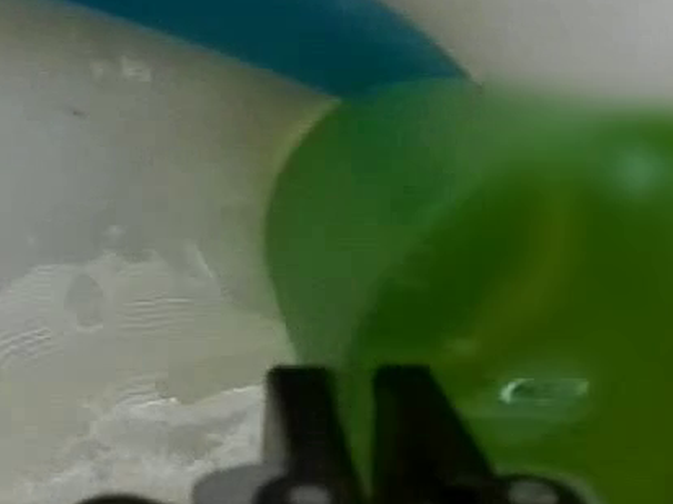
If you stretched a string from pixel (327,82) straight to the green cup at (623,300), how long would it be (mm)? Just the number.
70
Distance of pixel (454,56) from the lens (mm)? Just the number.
243
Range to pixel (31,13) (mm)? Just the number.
214
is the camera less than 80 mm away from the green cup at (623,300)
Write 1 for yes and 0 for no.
0
